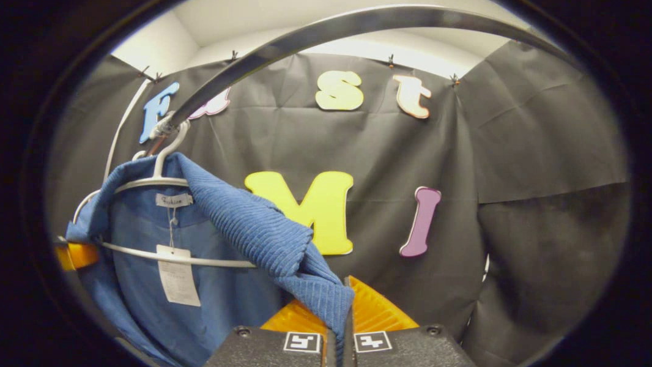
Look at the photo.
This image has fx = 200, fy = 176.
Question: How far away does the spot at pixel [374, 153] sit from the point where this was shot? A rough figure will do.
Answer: 73 cm from the camera.

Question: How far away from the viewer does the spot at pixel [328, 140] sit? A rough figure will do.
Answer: Approximately 72 cm.

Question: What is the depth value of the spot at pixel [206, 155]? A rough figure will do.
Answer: It's 63 cm away.

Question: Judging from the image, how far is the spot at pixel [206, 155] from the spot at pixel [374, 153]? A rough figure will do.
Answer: 64 cm or so.

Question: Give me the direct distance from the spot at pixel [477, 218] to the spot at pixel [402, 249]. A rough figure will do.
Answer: Roughly 47 cm.

